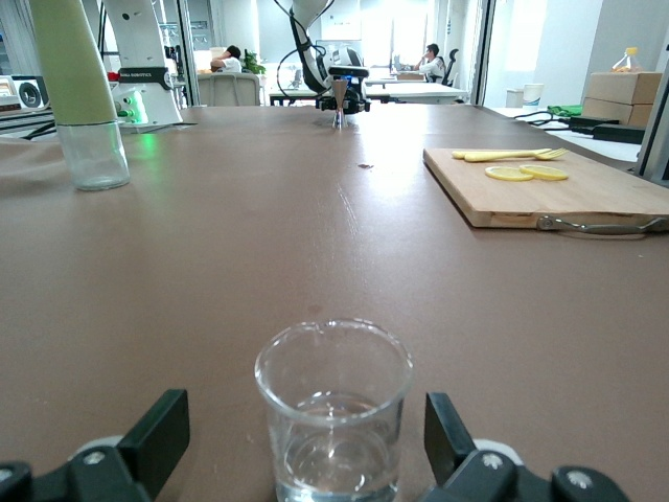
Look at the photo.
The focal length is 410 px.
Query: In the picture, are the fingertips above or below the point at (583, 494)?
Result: The fingertips appear above the point at (583, 494) in the picture.
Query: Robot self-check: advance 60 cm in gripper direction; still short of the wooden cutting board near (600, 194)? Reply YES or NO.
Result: NO
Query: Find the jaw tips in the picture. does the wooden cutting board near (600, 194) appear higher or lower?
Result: In the picture, the wooden cutting board near (600, 194) appears higher than the jaw tips.
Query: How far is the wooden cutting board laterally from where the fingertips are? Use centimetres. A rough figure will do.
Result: Just about 30 cm to the right.
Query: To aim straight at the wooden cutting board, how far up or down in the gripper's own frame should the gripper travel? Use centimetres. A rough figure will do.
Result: Nudge it 9 cm up.
